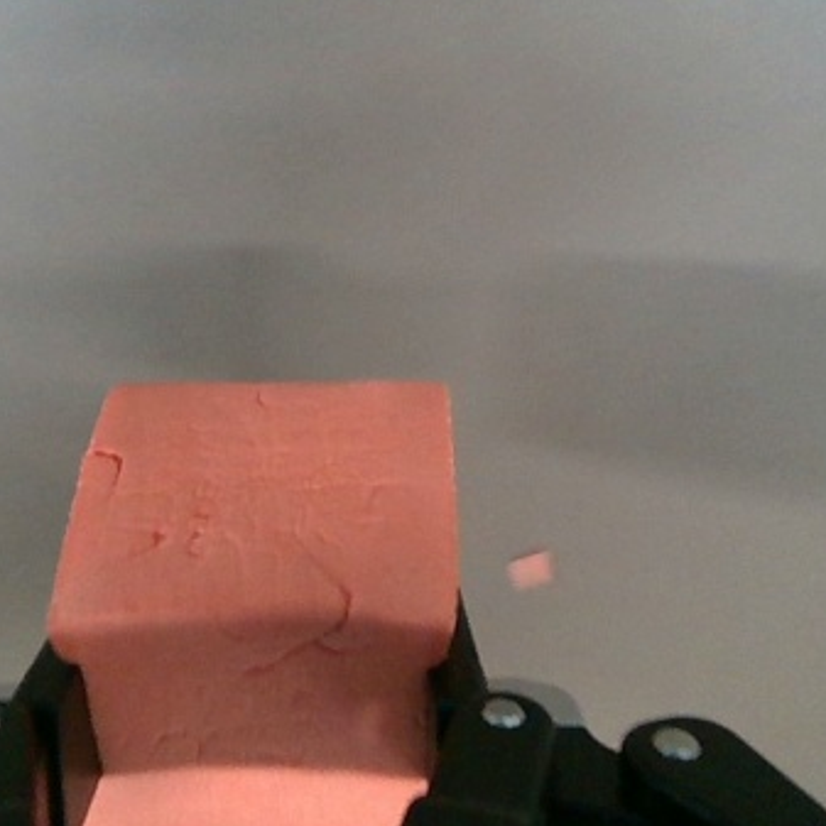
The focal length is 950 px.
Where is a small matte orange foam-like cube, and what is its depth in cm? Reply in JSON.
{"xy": [256, 599], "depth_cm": 14.3}
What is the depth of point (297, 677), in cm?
14.4
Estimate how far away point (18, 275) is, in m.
0.33
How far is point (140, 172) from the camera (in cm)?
30.2
